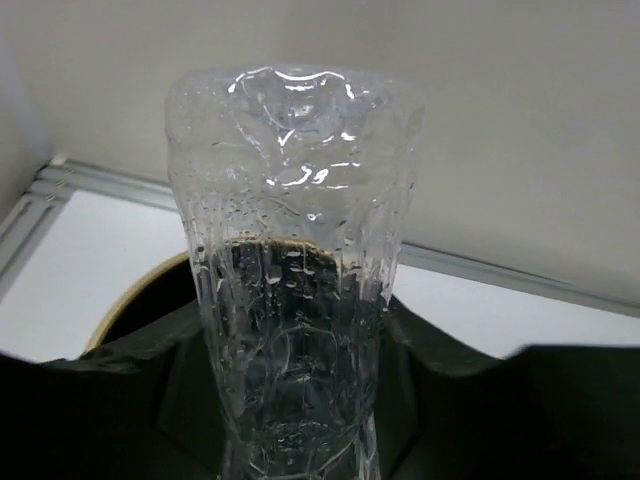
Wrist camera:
**Tell me the distance from the viewpoint to pixel (416, 288). [mm] Format: JSON**
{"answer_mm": 622}

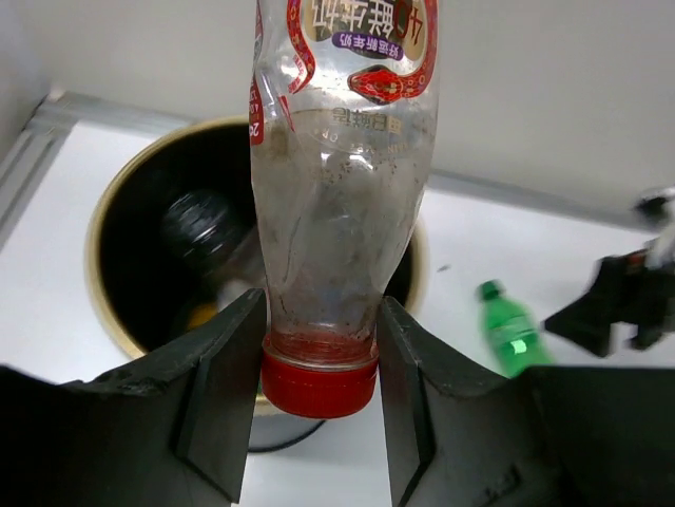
**Tell me the distance from the viewpoint to pixel (672, 209). [mm] Format: JSON**
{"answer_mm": 385}

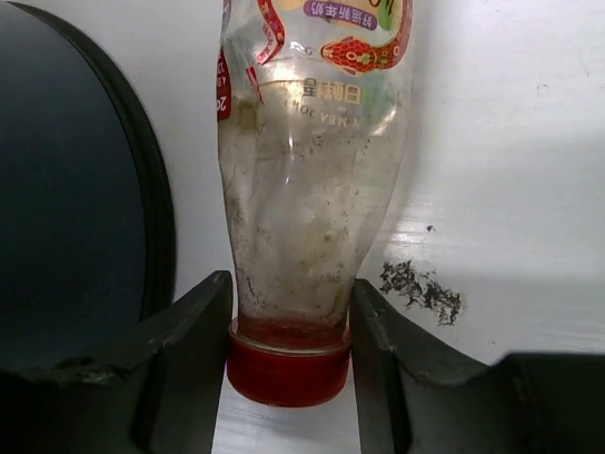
**Tell me the distance from the viewpoint to pixel (244, 108). [mm] Format: JSON**
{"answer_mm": 116}

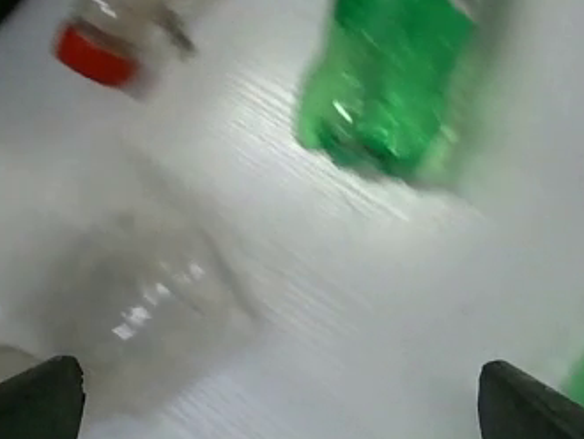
**Tell me the distance from the viewpoint to pixel (229, 73). [mm] Format: JSON**
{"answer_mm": 362}

